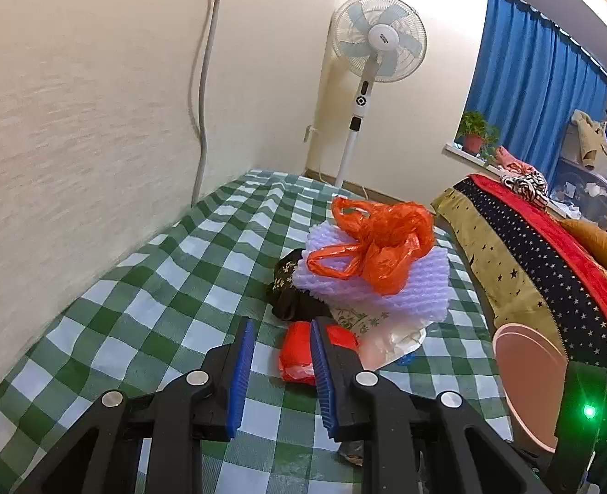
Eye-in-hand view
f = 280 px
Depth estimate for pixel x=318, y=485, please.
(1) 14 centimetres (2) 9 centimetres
1
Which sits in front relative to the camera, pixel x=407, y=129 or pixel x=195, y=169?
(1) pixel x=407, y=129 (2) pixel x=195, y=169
2
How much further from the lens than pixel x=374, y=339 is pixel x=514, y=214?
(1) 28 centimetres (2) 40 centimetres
2
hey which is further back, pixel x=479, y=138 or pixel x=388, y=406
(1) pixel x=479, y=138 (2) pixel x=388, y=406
1
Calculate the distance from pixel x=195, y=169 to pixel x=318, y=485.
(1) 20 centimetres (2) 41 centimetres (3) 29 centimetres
2
